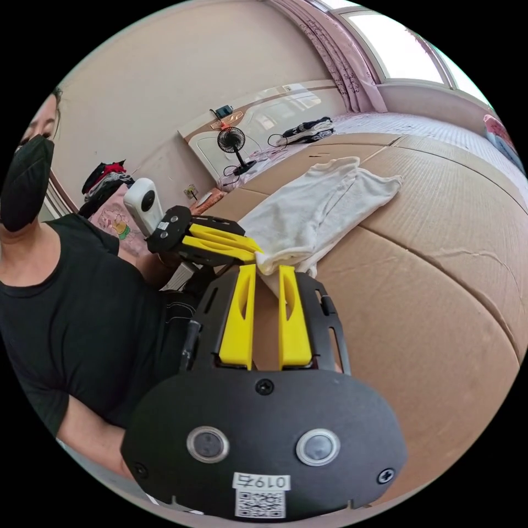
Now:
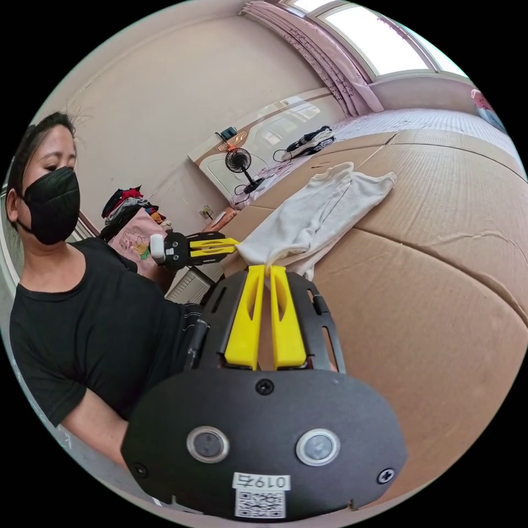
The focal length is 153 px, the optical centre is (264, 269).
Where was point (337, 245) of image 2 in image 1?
[342, 242]
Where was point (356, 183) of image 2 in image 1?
[361, 180]
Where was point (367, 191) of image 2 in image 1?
[373, 190]
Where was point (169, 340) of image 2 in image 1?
[152, 335]
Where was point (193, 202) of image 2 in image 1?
[178, 180]
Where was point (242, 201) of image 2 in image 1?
[230, 183]
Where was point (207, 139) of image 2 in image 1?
[200, 115]
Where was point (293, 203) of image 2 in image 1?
[292, 191]
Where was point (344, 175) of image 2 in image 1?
[349, 169]
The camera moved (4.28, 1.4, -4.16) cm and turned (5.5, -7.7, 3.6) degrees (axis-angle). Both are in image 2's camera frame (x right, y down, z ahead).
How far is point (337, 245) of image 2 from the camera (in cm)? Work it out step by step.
Same point in image 1: (342, 242)
Lens distortion: too large to triangulate
Estimated depth ≈ 36.0 cm
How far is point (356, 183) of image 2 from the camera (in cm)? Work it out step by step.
Same point in image 1: (361, 180)
Lens distortion: too large to triangulate
Estimated depth ≈ 40.3 cm
